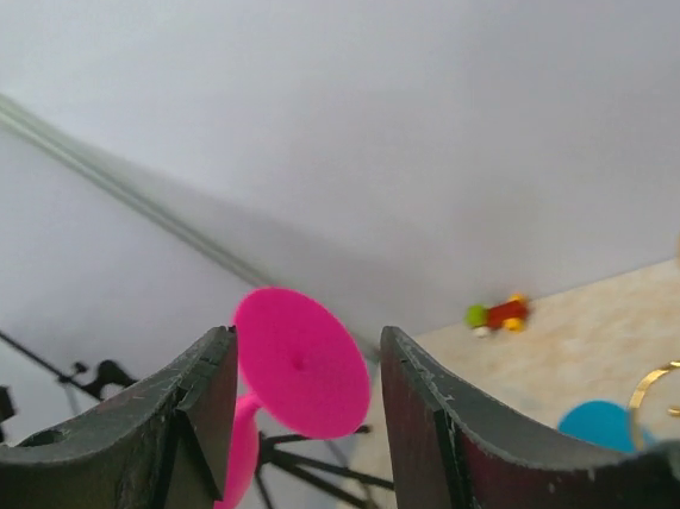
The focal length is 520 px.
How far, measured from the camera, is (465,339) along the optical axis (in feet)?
3.15

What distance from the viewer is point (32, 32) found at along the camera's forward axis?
754 mm

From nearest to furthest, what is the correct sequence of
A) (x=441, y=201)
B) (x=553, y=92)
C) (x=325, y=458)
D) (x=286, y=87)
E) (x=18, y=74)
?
(x=553, y=92) < (x=286, y=87) < (x=441, y=201) < (x=18, y=74) < (x=325, y=458)

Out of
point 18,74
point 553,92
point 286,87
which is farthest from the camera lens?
point 18,74

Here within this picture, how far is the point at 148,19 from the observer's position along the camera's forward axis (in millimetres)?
674

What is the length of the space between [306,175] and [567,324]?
46.0 cm

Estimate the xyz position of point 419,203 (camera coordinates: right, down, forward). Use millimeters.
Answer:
(121, -77, 794)

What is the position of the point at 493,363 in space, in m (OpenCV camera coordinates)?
(0.255, 0.182, 0.865)

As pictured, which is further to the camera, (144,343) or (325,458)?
(325,458)

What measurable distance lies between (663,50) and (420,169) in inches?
12.27

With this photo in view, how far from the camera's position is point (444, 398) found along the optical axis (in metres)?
0.09

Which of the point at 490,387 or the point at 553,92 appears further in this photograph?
the point at 490,387

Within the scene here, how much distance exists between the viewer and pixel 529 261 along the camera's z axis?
0.81 metres

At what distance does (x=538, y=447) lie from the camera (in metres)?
0.07

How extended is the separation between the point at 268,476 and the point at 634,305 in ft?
2.25

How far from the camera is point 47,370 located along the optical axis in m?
0.79

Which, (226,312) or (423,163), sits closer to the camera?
(423,163)

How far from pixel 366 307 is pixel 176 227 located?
41.7cm

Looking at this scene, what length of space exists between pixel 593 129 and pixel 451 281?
1.236 feet

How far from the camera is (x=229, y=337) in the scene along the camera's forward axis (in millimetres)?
131

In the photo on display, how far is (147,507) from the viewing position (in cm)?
6.8

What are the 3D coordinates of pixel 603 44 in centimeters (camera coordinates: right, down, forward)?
(26.5, -21.2, 52.9)

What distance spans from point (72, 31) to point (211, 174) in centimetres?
29.4
